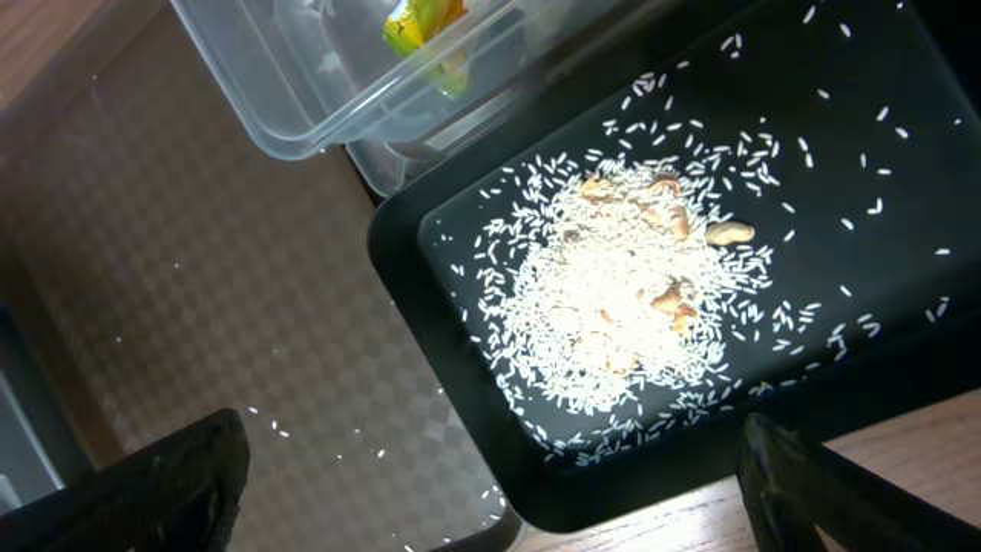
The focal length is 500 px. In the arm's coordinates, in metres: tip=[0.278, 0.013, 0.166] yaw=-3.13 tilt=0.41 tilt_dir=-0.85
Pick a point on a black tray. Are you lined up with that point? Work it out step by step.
Black tray: pixel (905, 368)
Where the gripper would land: (576, 302)
Error right in the picture ≈ 0.144 m
Error up in the picture ≈ -0.020 m
Picture right, in the arm's axes = (cos(yaw), sin(yaw)) = (cos(-3.13), sin(-3.13)) = (-1.000, -0.012)
Picture up, in the arm's axes = (-sin(yaw), cos(yaw)) = (0.012, -1.000)
Move = error right * picture right + error up * picture up = 0.144 * (-1.000, -0.012) + (-0.020) * (0.012, -1.000) = (-0.144, 0.018) m
New position = tip + move = (0.278, 0.013) + (-0.144, 0.018) = (0.134, 0.031) m
Length of the move = sqrt((-0.144)^2 + 0.018^2) = 0.145 m
Lined up (within 0.02 m)? 0.145 >= 0.02, so no
